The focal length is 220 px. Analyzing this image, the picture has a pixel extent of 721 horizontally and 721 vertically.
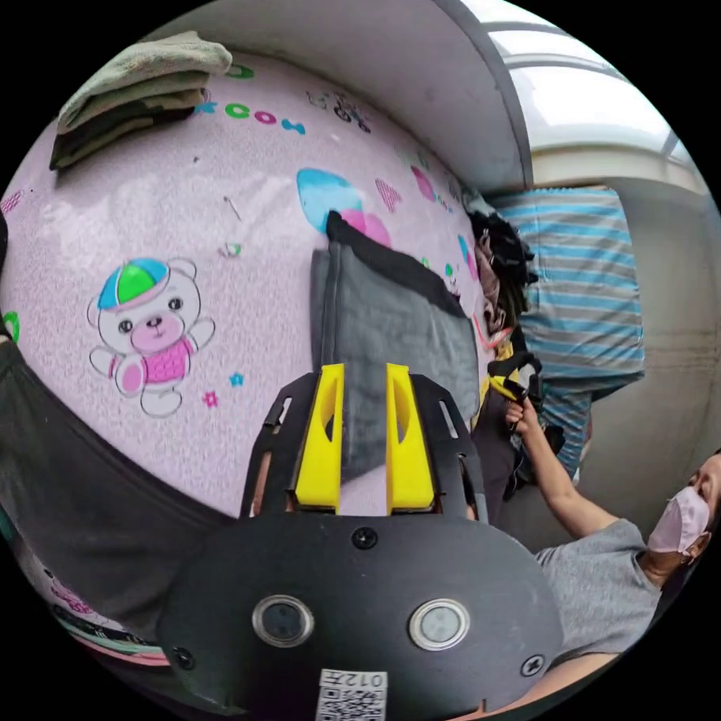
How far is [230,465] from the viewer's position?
173 mm

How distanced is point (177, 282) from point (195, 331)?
48mm

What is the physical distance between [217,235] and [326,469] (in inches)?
8.99

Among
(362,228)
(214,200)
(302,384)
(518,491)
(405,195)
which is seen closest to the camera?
(302,384)

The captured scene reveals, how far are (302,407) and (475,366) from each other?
596 mm

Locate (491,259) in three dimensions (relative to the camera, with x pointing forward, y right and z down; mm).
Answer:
(803, 559, -436)

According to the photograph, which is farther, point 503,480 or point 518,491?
point 518,491

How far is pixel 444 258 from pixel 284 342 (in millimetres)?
533

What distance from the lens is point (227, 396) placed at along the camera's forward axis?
0.18 m

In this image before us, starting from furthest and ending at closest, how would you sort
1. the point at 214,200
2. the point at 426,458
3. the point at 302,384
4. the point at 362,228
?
the point at 362,228, the point at 214,200, the point at 302,384, the point at 426,458

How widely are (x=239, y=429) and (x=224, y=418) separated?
0.061 feet

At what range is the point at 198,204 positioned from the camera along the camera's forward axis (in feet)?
0.50

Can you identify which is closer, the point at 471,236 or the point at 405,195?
the point at 405,195

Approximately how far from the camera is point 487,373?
827 millimetres

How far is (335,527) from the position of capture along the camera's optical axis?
46 mm

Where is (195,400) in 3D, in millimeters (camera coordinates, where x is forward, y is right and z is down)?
(158, -143, 33)

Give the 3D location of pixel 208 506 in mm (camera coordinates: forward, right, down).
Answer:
(150, -143, 135)

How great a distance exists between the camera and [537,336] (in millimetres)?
1028

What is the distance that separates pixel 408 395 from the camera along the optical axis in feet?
0.32

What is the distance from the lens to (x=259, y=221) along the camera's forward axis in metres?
0.20

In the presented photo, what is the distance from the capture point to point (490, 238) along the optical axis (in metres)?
0.81

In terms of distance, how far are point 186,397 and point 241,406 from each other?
0.05m

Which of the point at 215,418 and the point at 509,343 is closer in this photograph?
the point at 215,418
